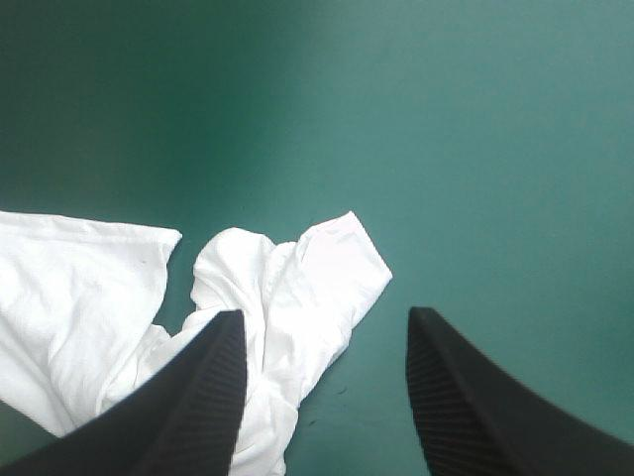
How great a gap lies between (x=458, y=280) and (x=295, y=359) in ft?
0.519

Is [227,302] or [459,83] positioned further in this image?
[459,83]

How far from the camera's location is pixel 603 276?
437 millimetres

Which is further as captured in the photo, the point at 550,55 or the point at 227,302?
the point at 550,55

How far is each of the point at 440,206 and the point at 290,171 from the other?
148 mm

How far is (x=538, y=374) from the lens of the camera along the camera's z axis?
1.311 feet

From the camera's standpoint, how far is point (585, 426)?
71mm

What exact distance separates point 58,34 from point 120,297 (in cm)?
32.6

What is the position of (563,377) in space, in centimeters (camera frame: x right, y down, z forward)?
(19.9, 13.1, 39.9)

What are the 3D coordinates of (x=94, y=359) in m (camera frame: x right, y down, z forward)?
(-0.176, 0.115, 0.393)

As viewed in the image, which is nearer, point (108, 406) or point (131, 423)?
point (131, 423)

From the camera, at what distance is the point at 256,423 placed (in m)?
0.375

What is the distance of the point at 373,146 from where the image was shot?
494 millimetres

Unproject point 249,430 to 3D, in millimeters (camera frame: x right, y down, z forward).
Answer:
(-50, 163, 372)

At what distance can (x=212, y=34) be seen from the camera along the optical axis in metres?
0.556

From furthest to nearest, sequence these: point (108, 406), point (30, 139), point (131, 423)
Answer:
1. point (30, 139)
2. point (108, 406)
3. point (131, 423)

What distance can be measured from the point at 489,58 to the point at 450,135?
4.66 inches

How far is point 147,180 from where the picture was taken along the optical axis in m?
0.470

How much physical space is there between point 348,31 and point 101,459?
1.831 ft

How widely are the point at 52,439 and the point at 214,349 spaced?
14.01 inches

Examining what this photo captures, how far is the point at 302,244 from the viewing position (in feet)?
1.440

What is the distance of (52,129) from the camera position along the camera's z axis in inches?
19.44

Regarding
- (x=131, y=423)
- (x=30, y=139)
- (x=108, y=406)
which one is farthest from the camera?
(x=30, y=139)
